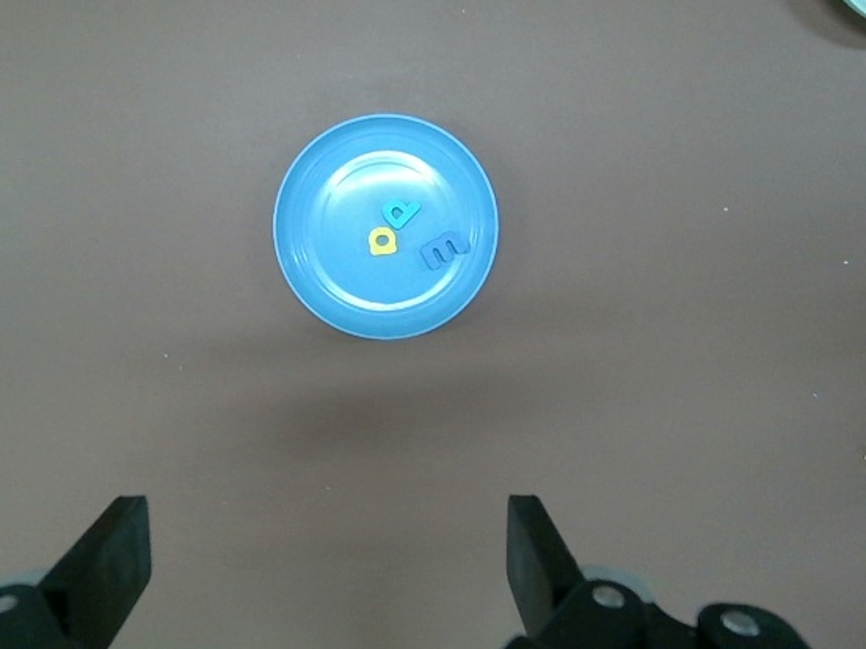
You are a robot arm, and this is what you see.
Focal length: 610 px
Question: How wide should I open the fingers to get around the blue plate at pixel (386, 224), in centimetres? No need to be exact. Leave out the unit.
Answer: 20

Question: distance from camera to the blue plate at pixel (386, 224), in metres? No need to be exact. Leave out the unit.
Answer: 0.55

